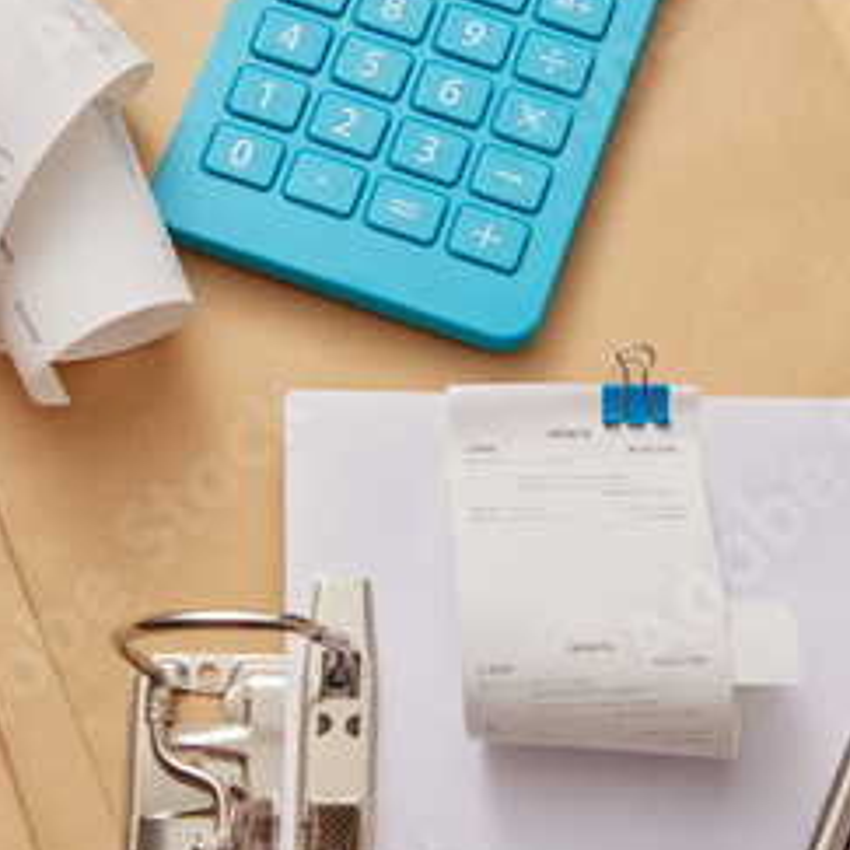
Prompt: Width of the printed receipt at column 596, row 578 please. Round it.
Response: 0.06 m

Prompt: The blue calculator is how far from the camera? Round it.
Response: 0.67 m

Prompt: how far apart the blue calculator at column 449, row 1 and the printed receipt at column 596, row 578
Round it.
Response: 0.14 m

